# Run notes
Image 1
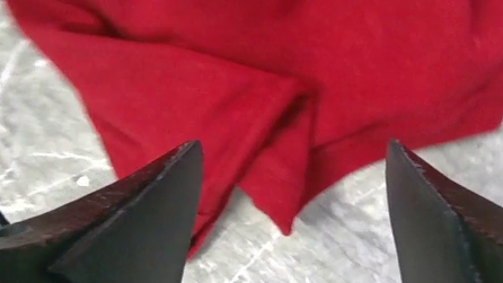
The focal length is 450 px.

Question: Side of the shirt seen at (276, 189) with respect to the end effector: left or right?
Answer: left

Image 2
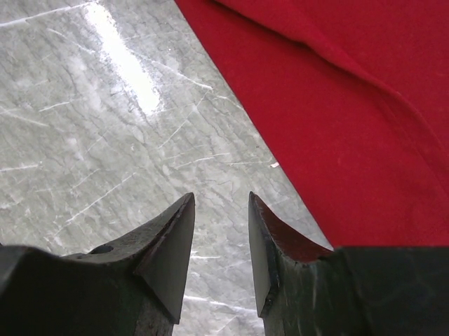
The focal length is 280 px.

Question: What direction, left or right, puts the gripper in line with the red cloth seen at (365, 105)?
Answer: right

